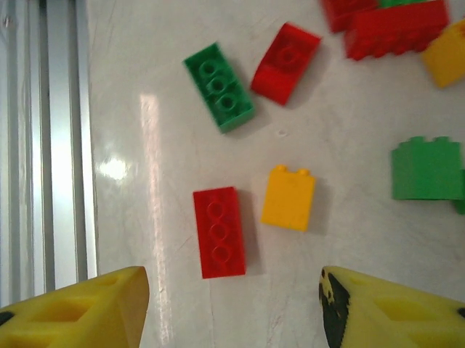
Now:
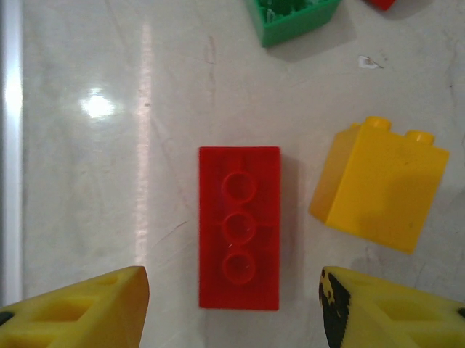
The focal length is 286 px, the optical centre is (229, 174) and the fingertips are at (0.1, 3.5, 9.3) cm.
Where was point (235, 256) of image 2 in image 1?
[218, 247]
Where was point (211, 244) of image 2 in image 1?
[205, 242]
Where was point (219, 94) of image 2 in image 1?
[201, 162]
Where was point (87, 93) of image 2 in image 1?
[128, 168]
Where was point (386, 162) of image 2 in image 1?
[285, 187]
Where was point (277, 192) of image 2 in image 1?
[235, 209]
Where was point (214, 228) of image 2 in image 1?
[205, 233]
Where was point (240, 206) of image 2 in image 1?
[217, 220]
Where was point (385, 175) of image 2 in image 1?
[285, 193]
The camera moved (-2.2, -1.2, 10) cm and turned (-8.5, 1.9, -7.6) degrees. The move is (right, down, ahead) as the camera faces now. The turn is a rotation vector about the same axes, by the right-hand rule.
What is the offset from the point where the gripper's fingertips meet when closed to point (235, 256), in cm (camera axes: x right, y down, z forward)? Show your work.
Match in image 1: (218, 247)
Lens distortion: small
Corrected for the turn = (218, 247) rotated by (8.5, -1.9, 7.6) degrees = (202, 201)
Disparity in y = 201 - 256 = -55 px
Pixels from centre = 201 - 174 = 27 px
Depth = (focal length * move down - pixels from centre * move ahead) / disparity = (286 * (-1.2) - 27 * 10) / (-55) = (-343.2 - 270) / (-55) = -613.2 / (-55) = 11.1 cm
Right of the camera = (x - centre x) * depth / focal length = (235 - 229) * 11.1 / 286 = 0.2 cm
Down from the camera = (y - centre y) * depth / focal length = (256 - 174) * 11.1 / 286 = 3.2 cm
Offset = (right, down, depth) - fingertips = (0.2, 3.2, 11.1) - (0.1, 3.5, 9.3) = (0.1, -0.3, 1.8) cm
Between the fingers? no
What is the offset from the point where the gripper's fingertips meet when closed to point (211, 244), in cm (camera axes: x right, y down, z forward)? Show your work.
Match in image 1: (205, 242)
Lens distortion: small
Corrected for the turn = (205, 242) rotated by (8.5, -1.9, 7.6) degrees = (190, 194)
Disparity in y = 194 - 244 = -50 px
Pixels from centre = 194 - 174 = 20 px
Depth = (focal length * move down - pixels from centre * move ahead) / disparity = (286 * (-1.2) - 20 * 10) / (-50) = (-343.2 - 200) / (-50) = -543.2 / (-50) = 10.9 cm
Right of the camera = (x - centre x) * depth / focal length = (211 - 229) * 10.9 / 286 = -0.7 cm
Down from the camera = (y - centre y) * depth / focal length = (244 - 174) * 10.9 / 286 = 2.7 cm
Offset = (right, down, depth) - fingertips = (-0.7, 2.7, 10.9) - (0.1, 3.5, 9.3) = (-0.8, -0.8, 1.6) cm
Between the fingers? no
